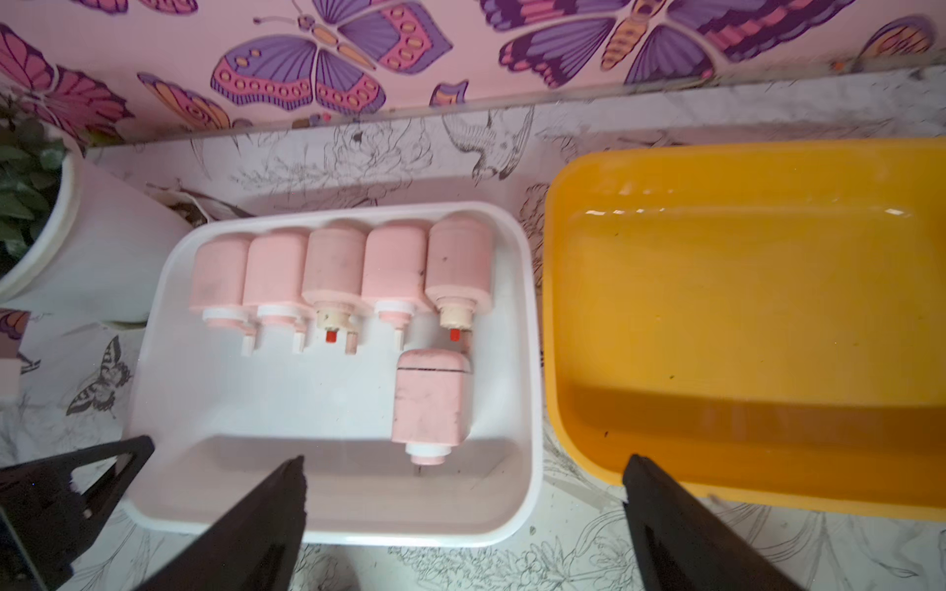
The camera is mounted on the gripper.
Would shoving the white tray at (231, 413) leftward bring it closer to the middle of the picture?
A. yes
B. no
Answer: B
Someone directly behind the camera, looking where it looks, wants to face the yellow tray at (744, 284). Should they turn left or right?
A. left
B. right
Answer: B
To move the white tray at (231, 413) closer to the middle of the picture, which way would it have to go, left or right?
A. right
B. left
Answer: A
